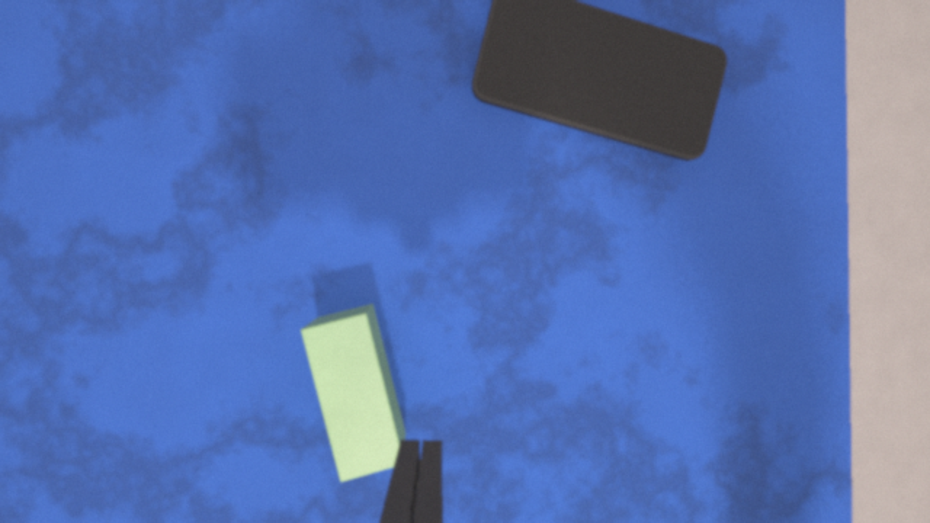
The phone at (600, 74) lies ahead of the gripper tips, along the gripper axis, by 0.177 m.
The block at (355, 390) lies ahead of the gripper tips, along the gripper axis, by 0.085 m.
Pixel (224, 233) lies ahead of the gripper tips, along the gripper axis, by 0.140 m.
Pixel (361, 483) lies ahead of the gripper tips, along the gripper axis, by 0.109 m.
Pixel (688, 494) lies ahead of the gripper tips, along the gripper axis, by 0.124 m.
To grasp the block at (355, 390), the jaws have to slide left.
